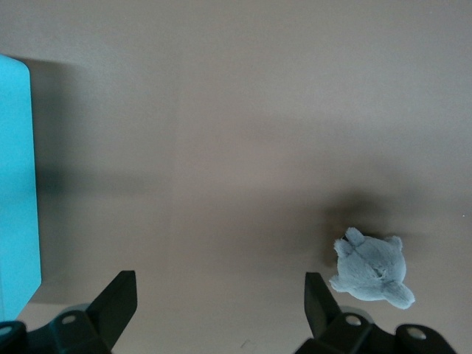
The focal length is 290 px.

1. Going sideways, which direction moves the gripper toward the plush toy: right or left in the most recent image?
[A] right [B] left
[A]
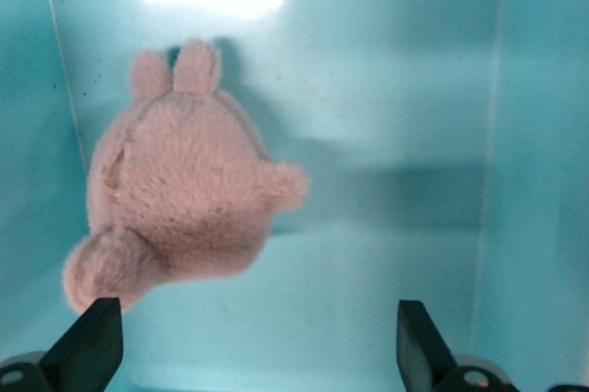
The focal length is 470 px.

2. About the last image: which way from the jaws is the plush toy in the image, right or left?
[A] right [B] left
[B]
